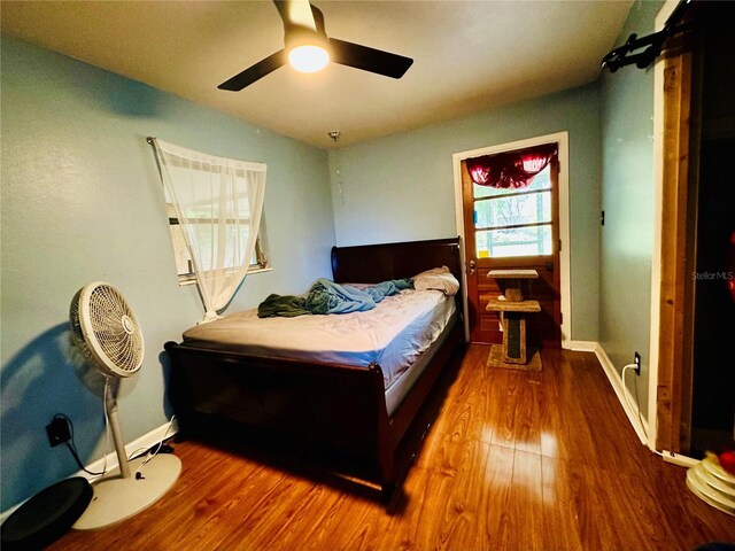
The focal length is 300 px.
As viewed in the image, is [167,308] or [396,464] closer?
[396,464]

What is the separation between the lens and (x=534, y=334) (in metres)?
3.10

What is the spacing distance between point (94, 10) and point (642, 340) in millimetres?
3298

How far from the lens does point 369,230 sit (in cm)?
375

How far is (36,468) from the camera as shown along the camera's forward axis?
5.01 ft

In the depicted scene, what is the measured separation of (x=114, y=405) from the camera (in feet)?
5.42

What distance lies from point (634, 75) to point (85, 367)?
3.51 meters

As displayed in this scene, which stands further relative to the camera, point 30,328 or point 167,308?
point 167,308

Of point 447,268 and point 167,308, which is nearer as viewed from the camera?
point 167,308

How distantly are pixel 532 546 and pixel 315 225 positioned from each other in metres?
3.22

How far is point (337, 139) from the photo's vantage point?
3.46 m

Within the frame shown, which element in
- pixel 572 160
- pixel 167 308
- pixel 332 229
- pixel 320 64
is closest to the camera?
pixel 320 64

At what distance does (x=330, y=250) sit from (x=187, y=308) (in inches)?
75.9

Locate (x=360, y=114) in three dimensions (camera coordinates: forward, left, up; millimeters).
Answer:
(2836, 71, 1540)

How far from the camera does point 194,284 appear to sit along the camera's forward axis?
2309 millimetres

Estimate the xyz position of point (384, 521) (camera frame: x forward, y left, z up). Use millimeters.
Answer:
(1308, -73, -1084)

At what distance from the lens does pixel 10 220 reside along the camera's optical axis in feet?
4.93

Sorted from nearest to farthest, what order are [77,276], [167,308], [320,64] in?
[320,64] < [77,276] < [167,308]

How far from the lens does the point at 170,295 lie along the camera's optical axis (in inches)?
84.7

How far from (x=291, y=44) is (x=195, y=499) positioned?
2.24 metres

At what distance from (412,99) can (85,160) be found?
2407 mm

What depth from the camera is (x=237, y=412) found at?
5.97 feet

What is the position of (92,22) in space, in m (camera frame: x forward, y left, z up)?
(1.50, 1.39, 1.28)
